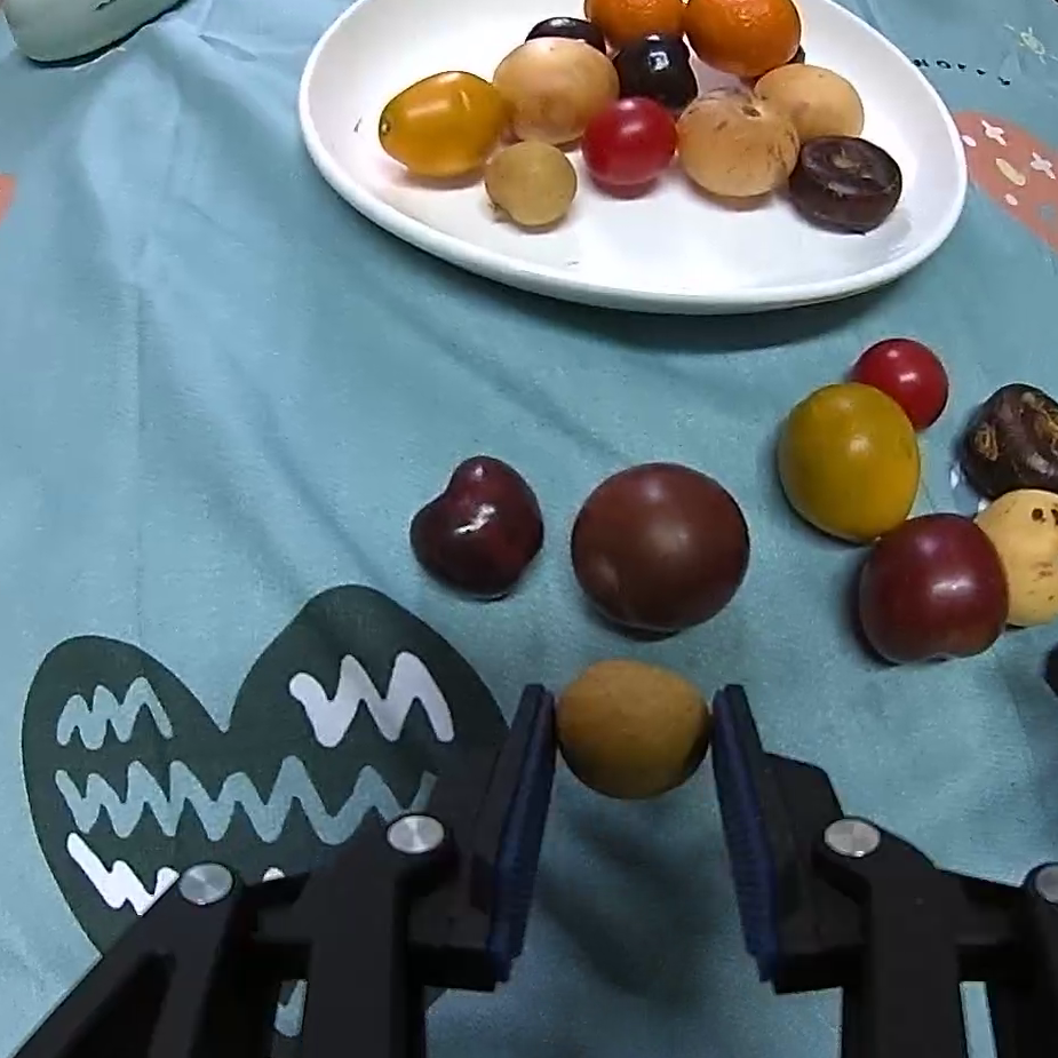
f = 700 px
1. If I add a logo on one half, which half keeps it off the red tomato @ (900, 381), right or left?
Left
2. Would shifting the red tomato @ (900, 381) a little to the right in the picture bring it closer to the dark cherry @ (478, 527) there?
No
3. Would it be wrong to deny that the dark cherry @ (478, 527) is to the left of the dark brown tomato @ (658, 545), from the camera's perspective?
Yes
4. To spot the yellow tomato @ (850, 460) near the beginning of an edge-to-edge sweep of the photo, should the sweep begin at the left or right edge?
Right
5. If this photo is mirrored horizontally, which side of the yellow tomato @ (850, 460) will the dark brown tomato @ (658, 545) be on, left or right?
Right
6. If the robot was trying to centre the red plum @ (933, 589), did its aim overshoot to the left?
Yes
